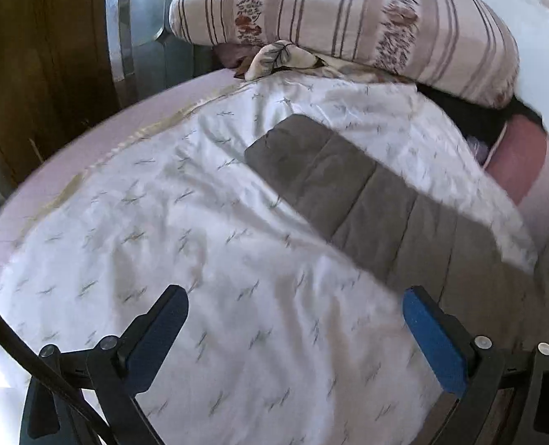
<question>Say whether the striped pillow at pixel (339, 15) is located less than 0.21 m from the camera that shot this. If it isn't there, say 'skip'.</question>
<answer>No.</answer>
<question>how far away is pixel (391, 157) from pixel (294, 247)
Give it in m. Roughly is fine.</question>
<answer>Close to 0.23 m.</answer>
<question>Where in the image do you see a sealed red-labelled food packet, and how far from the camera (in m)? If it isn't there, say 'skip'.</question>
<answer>skip</answer>
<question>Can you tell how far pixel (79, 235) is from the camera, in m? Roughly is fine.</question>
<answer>Close to 0.20 m.</answer>
